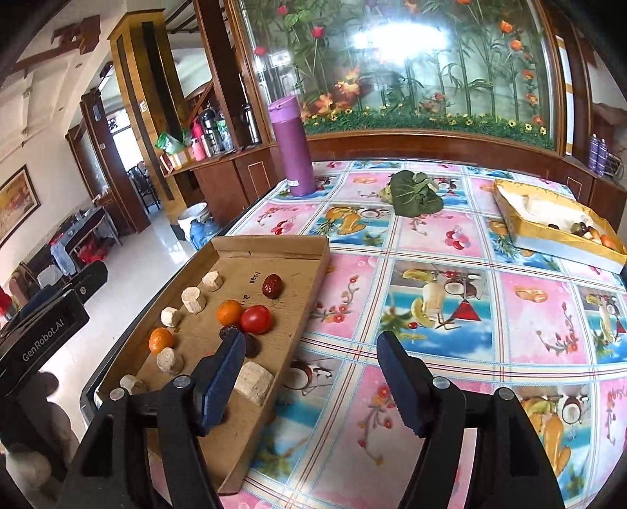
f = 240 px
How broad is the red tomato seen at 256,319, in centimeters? roughly 3.4 cm
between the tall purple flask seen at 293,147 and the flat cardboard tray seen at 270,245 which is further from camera the tall purple flask
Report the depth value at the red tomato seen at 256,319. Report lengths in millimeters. roughly 236 mm
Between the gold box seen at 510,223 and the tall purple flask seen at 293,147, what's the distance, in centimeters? roughly 42.7 cm
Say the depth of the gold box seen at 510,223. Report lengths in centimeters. roughly 27.2 cm
